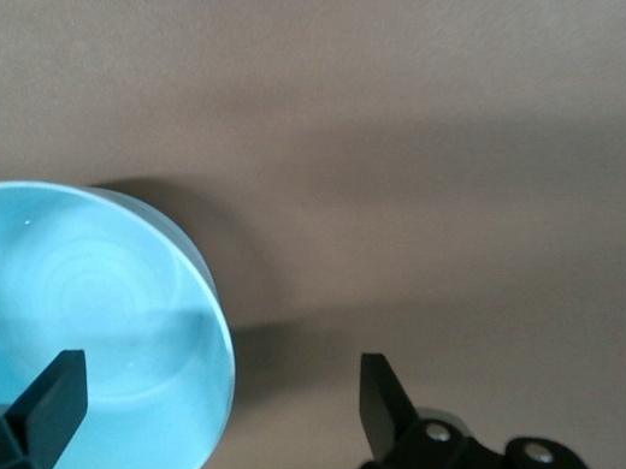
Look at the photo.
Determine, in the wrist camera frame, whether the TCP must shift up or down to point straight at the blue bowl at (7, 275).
up
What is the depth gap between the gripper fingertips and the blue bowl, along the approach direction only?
25 mm
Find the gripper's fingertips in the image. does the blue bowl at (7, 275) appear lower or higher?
higher
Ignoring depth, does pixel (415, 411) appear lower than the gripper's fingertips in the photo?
yes
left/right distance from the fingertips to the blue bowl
89 mm left
